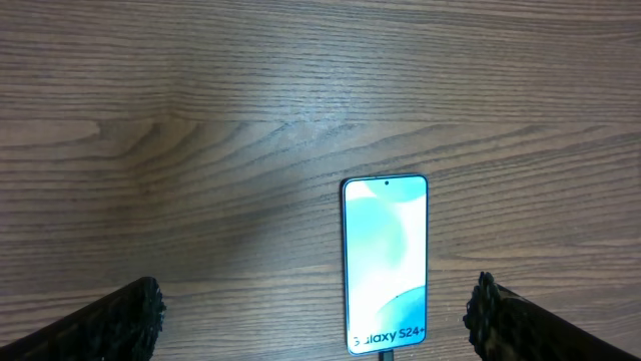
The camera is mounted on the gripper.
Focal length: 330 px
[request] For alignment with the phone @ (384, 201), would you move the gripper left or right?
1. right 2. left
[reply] 1
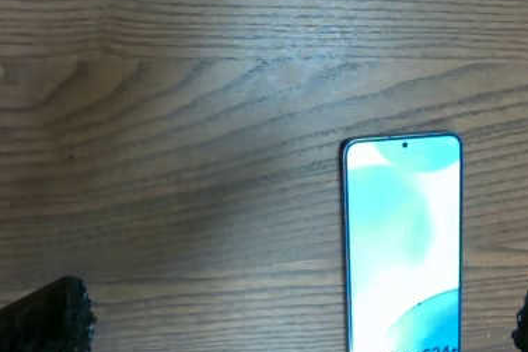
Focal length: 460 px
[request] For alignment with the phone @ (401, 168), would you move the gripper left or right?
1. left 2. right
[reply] 2
